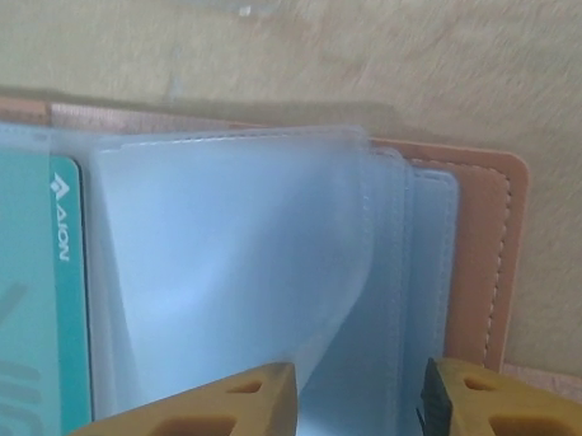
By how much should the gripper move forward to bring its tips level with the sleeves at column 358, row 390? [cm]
0.6 centimetres
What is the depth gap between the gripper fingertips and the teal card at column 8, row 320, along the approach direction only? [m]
0.024 metres
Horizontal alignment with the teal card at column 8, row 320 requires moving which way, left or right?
Left
